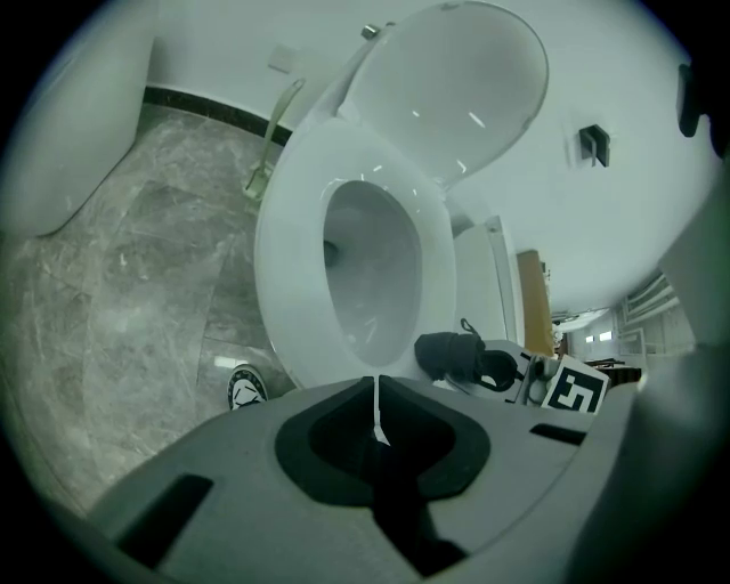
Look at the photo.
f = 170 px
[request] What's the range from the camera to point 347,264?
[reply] 46.9 cm
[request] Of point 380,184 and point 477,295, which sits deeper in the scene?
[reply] point 477,295
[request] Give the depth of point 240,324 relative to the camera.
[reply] 41.9 cm
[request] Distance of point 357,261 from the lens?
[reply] 45.2 cm
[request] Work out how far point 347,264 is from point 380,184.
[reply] 23.1 cm
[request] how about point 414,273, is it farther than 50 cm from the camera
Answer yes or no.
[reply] no
